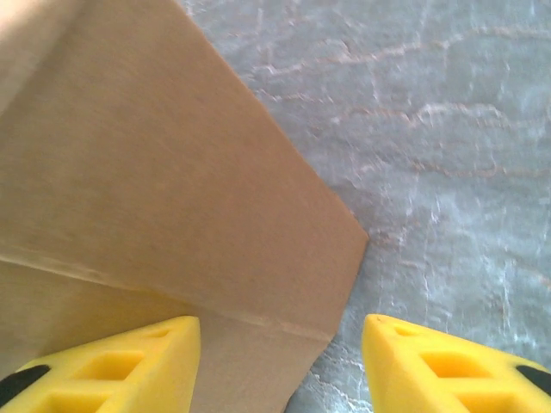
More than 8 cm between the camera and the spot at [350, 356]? yes
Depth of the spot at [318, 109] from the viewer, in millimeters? 216 mm
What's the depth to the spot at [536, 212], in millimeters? 140 mm
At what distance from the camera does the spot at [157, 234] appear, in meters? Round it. 0.08 m
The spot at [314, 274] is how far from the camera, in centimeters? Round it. 14 cm
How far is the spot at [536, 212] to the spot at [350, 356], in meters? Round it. 0.11 m
